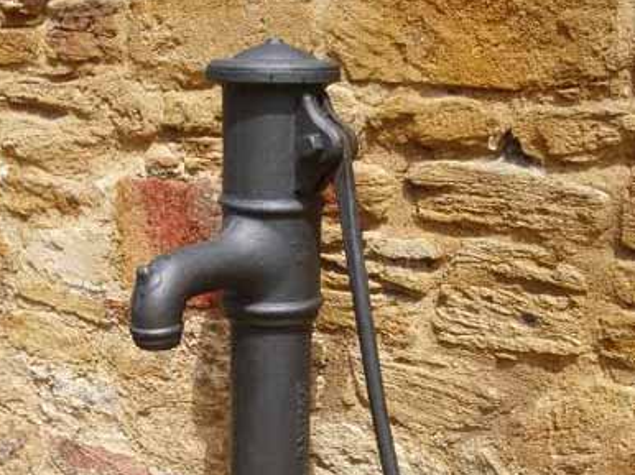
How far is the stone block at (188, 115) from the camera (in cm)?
219.3
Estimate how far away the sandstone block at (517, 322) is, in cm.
191.7
